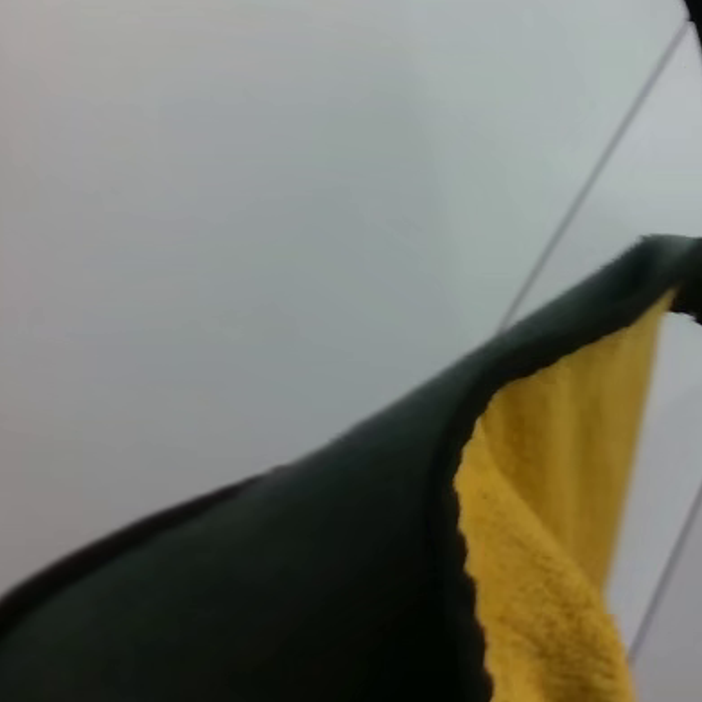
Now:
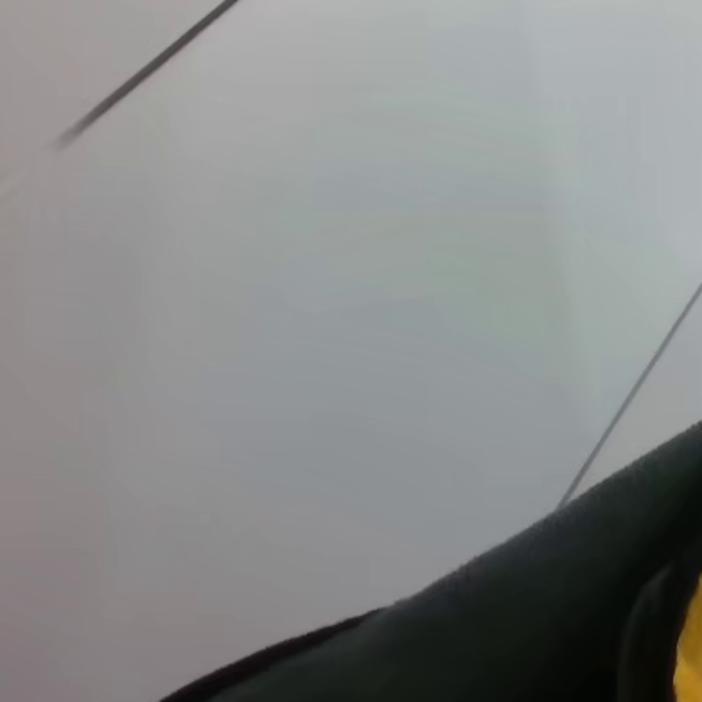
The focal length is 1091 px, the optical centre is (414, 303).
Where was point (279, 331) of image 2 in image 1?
[131, 254]
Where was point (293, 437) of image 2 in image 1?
[153, 366]
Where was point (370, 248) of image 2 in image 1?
[229, 164]
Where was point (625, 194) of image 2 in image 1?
[498, 107]
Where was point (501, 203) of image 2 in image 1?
[369, 117]
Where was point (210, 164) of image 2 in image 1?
[43, 72]
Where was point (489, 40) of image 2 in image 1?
out of view
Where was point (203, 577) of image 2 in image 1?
[59, 517]
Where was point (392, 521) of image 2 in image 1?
[264, 450]
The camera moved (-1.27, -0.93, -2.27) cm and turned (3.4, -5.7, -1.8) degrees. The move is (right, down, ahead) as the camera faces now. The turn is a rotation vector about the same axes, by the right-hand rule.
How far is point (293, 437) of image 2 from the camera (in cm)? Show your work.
Same point in image 1: (153, 366)
Lens distortion: small
Corrected for the turn = (153, 366) rotated by (-3.4, 5.7, 1.8) degrees = (262, 423)
Parallax in x = 262 − 293 = -31 px
Pixels from centre = 262 − 414 = -152 px
Depth = (focal length × move right − pixels from centre × move ahead) / parallax = (1091 × (-1.27) − (-152) × (-2.27)) / (-31) = (-1385.57 − 345.04) / (-31) = -1730.61 / (-31) = 55.8 cm
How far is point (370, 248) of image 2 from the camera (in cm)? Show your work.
Same point in image 1: (229, 164)
Lens distortion: small
Corrected for the turn = (229, 164) rotated by (-3.4, 5.7, 1.8) degrees = (343, 227)
Parallax in x = 343 − 370 = -27 px
Pixels from centre = 343 − 414 = -71 px
Depth = (focal length × move right − pixels from centre × move ahead) / parallax = (1091 × (-1.27) − (-71) × (-2.27)) / (-27) = (-1385.57 − 161.17) / (-27) = -1546.74 / (-27) = 57.3 cm
